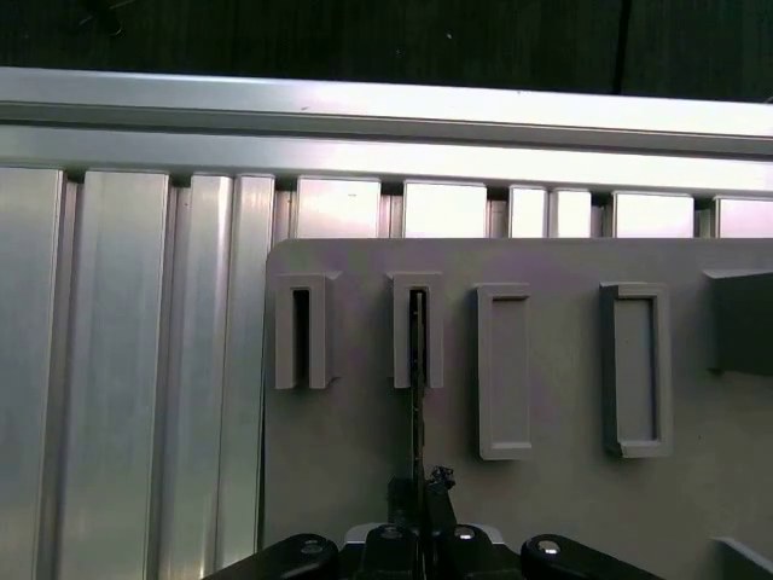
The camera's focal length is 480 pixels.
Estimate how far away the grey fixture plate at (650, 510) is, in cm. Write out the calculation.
Actual span ≈ 10.9 cm
Opposite edges: (518, 239), (518, 546)
Span in pixels = 546 - 239 = 307 px
Depth = focal length × actual span / span in pixels = 480 × 10.9 / 307 = 17.0 cm
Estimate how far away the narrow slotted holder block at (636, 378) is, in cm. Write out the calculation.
Actual span ≈ 5.8 cm
Opposite edges: (635, 283), (638, 457)
Span in pixels = √((638 - 635)² + (457 - 283)²) = 174 px
Depth = focal length × actual span / span in pixels = 480 × 5.8 / 174 = 16.0 cm
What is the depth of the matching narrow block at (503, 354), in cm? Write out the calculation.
Actual span ≈ 5.8 cm
Opposite edges: (502, 284), (505, 459)
Span in pixels = √((505 - 502)² + (459 - 284)²) = 175 px
Depth = focal length × actual span / span in pixels = 480 × 5.8 / 175 = 15.9 cm
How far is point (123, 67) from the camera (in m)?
0.990
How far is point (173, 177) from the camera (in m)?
0.179
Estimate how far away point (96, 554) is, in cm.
17.1
